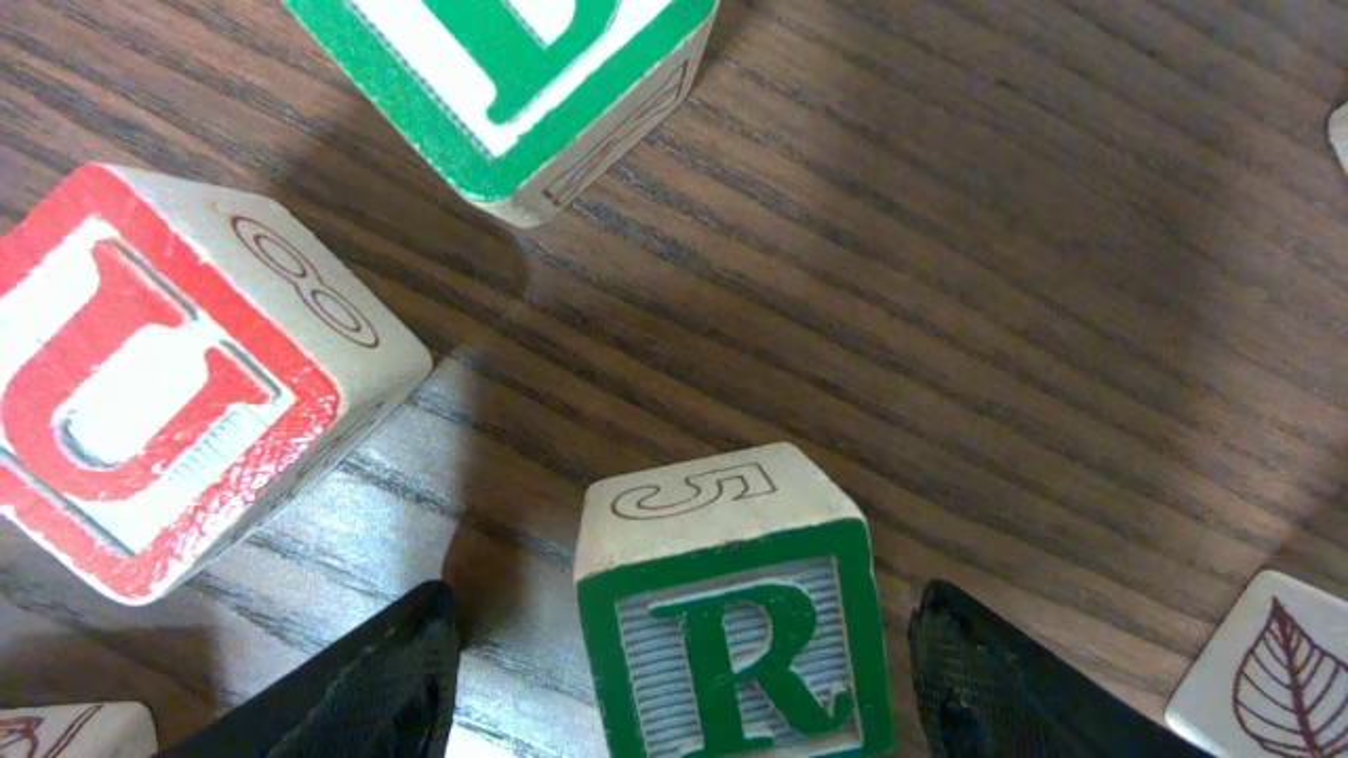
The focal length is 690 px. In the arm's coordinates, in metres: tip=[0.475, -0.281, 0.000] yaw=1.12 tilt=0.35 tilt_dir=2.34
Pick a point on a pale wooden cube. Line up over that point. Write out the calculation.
Pale wooden cube: pixel (521, 85)
Going straight down, the gripper lands at: (671, 621)
Gap right in the image ≈ -0.016 m
Gap up in the image ≈ 0.063 m
Image right, in the arm's axes = (cos(yaw), sin(yaw)) = (cos(1.12), sin(1.12)) = (0.436, 0.900)
Image up, in the arm's axes = (-sin(yaw), cos(yaw)) = (-0.900, 0.436)
Move = gap right × image right + gap up × image up = -0.016 × (0.436, 0.900) + 0.063 × (-0.900, 0.436) = (-0.064, 0.013) m
Goal = tip + move = (0.475, -0.281) + (-0.064, 0.013) = (0.411, -0.268) m
Length of the move = √((-0.064)² + 0.013²) = 0.065 m
Lined up before the move (within 0.02 m)? 0.065 ≥ 0.02, so no
